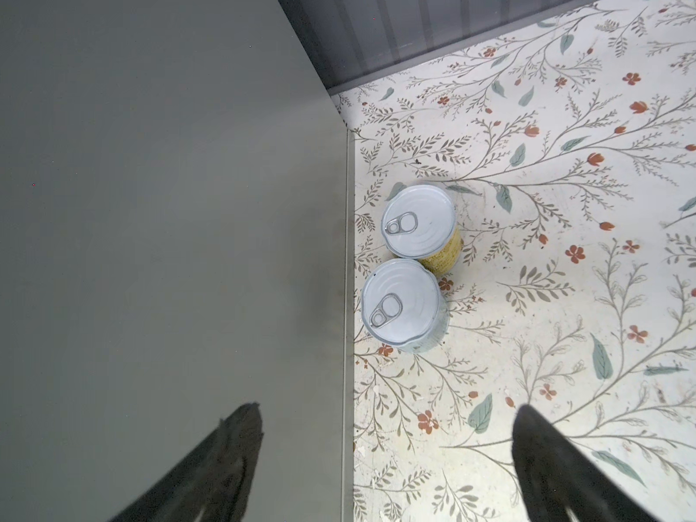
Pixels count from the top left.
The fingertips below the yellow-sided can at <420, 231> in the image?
Yes.
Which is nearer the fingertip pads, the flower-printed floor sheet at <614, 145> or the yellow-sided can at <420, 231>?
Closer one's the yellow-sided can.
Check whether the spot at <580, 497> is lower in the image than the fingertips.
Yes.
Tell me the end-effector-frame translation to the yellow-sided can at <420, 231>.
You'd move 1.4 inches right, 0.8 inches down and 7.9 inches forward.
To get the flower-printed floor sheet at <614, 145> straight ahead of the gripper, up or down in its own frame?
Shift up.
